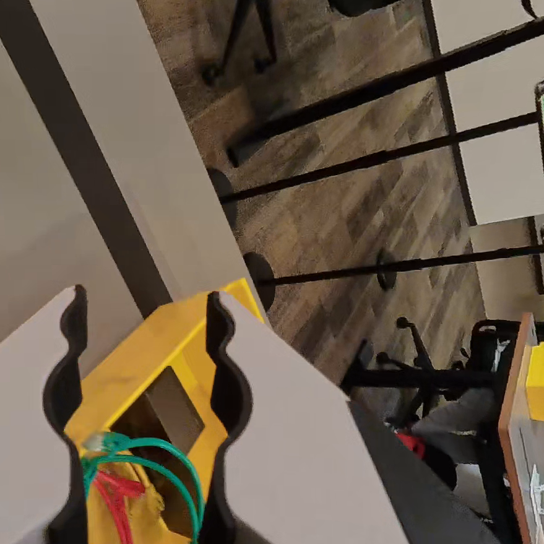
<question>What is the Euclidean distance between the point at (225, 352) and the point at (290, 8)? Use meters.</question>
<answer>roughly 2.682 m</answer>
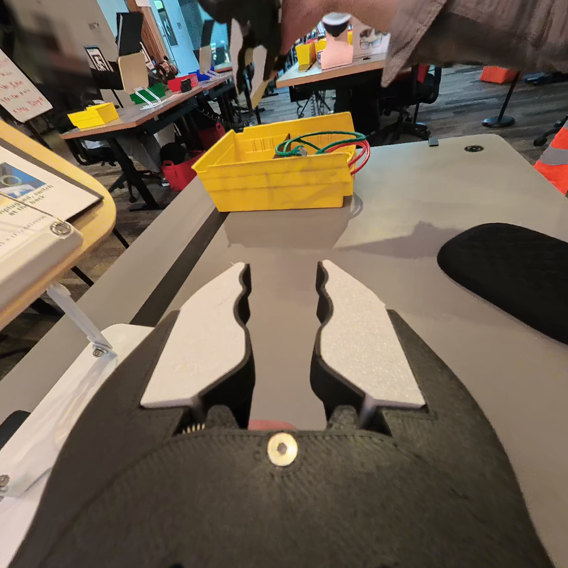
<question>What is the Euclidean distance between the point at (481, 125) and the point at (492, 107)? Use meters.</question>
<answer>roughly 0.554 m</answer>
